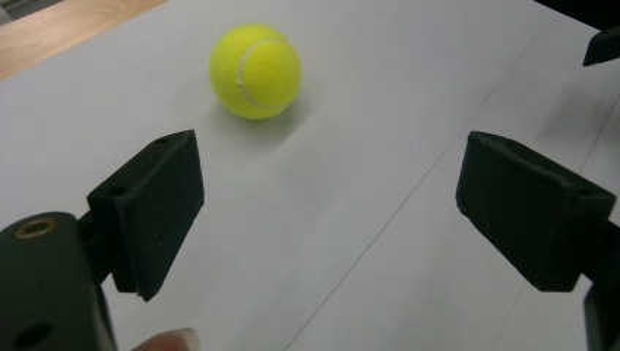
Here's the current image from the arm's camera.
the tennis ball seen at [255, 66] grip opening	6.1 centimeters
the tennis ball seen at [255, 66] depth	20.4 centimeters
